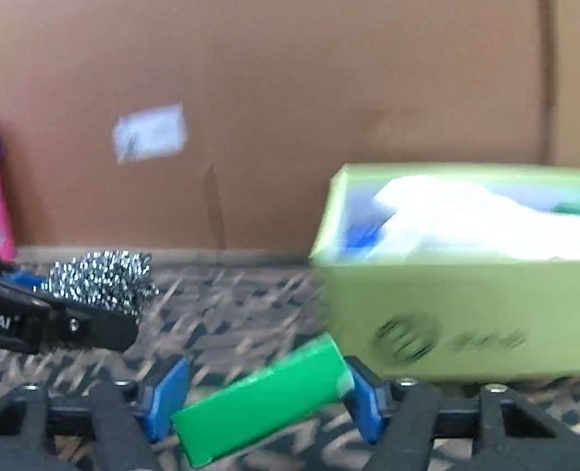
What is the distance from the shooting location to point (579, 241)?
0.787 ft

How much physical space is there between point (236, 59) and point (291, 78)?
5.4cm

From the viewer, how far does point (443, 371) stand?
0.761 feet

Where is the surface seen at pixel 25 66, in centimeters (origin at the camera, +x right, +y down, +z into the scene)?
(-30.9, -21.1, 38.7)

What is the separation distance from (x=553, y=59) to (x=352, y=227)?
249 millimetres

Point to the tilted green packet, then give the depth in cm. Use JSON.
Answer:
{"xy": [263, 407], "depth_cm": 10.4}

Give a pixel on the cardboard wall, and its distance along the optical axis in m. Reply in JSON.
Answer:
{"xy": [316, 71], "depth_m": 0.343}

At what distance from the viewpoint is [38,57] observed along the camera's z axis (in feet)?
1.24

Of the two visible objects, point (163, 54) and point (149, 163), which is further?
point (149, 163)

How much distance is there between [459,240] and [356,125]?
0.16 metres

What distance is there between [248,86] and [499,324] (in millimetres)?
285

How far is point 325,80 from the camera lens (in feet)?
1.13

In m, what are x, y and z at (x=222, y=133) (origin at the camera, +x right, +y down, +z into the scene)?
(-0.063, -0.099, 0.382)

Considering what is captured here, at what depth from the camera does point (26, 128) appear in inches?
16.54

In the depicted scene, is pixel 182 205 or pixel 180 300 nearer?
pixel 180 300

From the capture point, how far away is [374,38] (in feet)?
1.05

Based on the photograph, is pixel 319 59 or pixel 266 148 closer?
pixel 319 59

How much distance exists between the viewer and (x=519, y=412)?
0.249ft

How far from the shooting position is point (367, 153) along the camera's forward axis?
365 millimetres
